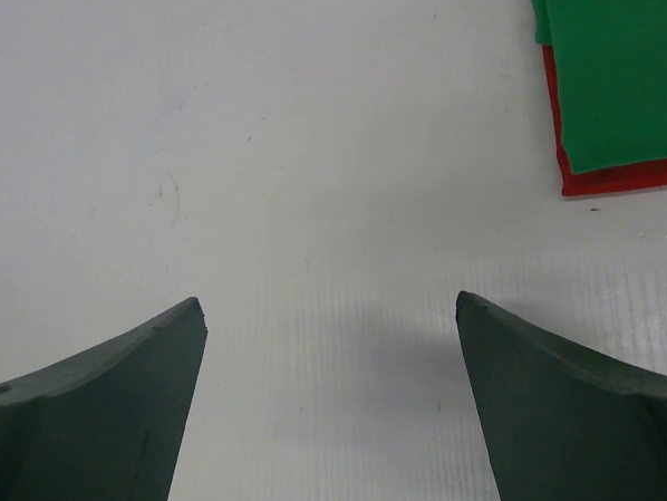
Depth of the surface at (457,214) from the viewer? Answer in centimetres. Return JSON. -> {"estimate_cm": 22.8}
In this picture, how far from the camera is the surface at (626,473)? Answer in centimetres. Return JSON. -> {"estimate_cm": 6.4}
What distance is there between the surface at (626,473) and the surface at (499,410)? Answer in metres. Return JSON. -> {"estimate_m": 0.048}
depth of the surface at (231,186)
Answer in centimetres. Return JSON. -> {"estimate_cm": 29.9}
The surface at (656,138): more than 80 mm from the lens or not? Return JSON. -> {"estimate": true}
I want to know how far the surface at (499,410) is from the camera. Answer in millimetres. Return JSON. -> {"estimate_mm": 112}
